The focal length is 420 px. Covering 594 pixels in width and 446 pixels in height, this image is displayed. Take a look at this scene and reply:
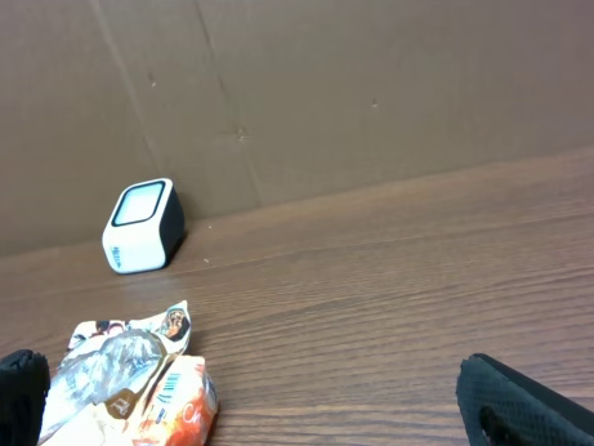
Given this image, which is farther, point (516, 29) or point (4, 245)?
point (4, 245)

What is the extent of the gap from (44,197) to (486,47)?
725 mm

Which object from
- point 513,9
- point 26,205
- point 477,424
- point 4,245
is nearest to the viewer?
point 477,424

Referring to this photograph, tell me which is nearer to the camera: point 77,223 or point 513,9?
point 513,9

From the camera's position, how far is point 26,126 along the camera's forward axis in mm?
644

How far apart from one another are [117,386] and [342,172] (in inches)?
16.49

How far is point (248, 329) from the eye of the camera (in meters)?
0.40

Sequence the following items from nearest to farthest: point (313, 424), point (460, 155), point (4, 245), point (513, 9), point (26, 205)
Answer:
point (313, 424), point (513, 9), point (460, 155), point (26, 205), point (4, 245)

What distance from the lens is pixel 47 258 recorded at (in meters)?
0.70

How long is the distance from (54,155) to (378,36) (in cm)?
53.6

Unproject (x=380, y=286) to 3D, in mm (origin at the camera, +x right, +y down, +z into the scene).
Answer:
(80, 62, 415)

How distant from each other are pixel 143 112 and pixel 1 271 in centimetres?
40.1

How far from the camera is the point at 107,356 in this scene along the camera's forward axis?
357 mm

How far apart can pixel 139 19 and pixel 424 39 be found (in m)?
0.38

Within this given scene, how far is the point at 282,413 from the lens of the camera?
309 millimetres

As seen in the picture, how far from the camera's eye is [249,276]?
1.603ft

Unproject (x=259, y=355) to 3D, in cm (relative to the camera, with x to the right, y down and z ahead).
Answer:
(-3.3, 11.7, 36.8)

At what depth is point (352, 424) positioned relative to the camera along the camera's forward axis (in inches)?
11.37

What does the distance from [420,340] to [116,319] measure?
1.104ft

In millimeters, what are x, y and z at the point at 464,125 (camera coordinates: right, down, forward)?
(222, -130, 577)

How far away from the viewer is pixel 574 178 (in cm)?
50.6

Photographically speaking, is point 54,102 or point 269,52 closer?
point 269,52

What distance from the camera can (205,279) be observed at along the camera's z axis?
0.51 metres
